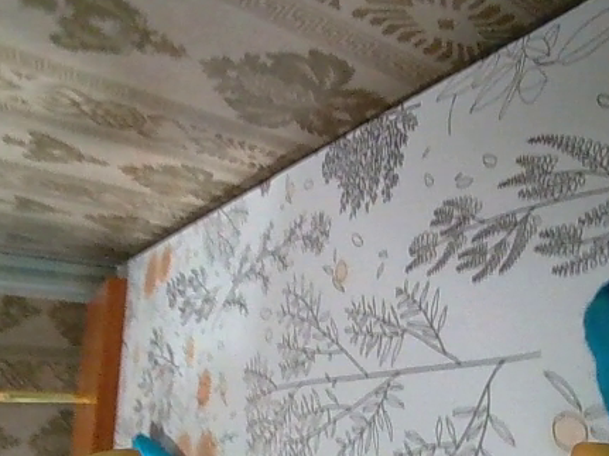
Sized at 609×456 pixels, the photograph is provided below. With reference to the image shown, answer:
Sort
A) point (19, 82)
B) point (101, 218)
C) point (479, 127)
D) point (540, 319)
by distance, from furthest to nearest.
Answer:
1. point (101, 218)
2. point (19, 82)
3. point (479, 127)
4. point (540, 319)

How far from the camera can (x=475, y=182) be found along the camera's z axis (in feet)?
0.500

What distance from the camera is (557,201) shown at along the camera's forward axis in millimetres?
127

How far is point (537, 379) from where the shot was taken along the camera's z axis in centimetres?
12.2

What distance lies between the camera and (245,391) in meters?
0.263

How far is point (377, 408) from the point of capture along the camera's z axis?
172mm

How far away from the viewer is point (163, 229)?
0.462 m

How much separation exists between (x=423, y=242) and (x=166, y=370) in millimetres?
270

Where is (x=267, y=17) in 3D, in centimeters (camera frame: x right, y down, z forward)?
(-1.1, -6.4, 17.3)

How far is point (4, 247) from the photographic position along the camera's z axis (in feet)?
1.923

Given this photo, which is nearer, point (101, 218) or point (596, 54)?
point (596, 54)

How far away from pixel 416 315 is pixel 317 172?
0.302 ft

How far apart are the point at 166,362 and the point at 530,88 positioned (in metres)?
0.319

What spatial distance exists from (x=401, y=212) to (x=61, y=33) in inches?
5.06

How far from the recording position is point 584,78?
0.126 meters

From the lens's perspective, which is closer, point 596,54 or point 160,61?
point 596,54

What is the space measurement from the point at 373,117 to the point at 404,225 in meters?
0.066

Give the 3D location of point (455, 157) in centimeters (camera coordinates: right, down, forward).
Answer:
(4.5, -2.1, 16.2)

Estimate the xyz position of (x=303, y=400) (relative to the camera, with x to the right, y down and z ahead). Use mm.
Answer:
(0, 68, 214)

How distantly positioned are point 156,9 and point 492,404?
0.150 metres

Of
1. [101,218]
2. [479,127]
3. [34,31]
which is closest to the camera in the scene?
[479,127]

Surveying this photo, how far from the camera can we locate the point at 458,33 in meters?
0.167

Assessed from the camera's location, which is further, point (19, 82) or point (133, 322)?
point (133, 322)
